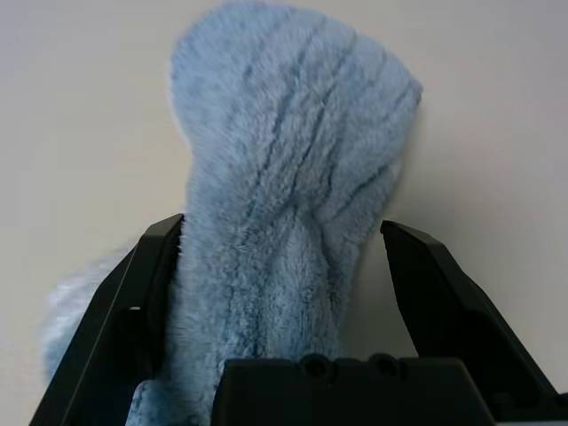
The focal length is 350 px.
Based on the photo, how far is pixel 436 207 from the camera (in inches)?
5.85

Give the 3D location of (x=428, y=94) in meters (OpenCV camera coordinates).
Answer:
(0.066, -0.053, 0.155)

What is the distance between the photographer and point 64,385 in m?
0.062

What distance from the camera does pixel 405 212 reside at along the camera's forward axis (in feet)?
0.490

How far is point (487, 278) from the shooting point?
143mm

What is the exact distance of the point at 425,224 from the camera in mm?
148

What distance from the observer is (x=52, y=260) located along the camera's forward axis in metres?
0.163

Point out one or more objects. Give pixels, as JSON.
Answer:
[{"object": "rag", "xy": [284, 177]}]

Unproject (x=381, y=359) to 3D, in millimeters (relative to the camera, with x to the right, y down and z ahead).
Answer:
(19, 28, 65)

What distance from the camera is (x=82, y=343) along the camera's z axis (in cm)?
7.0

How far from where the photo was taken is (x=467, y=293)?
0.287 feet
